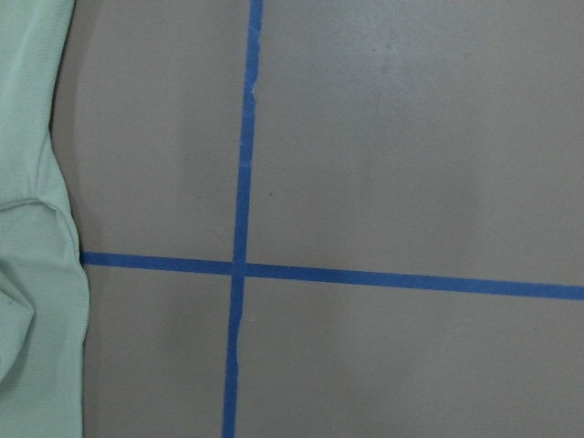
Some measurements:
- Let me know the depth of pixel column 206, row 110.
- 31.9 cm.
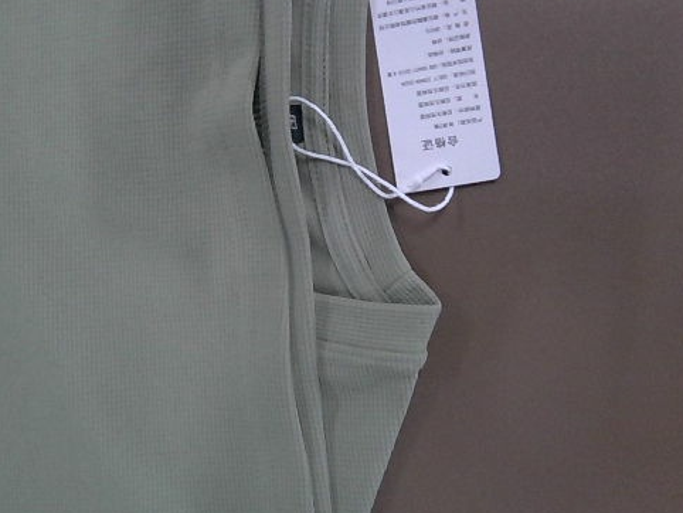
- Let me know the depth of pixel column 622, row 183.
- 24.7 cm.
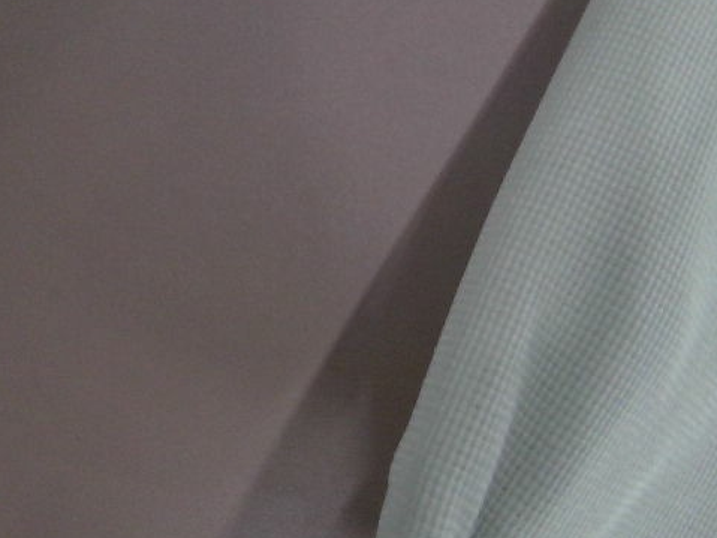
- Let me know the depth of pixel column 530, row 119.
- 19.3 cm.
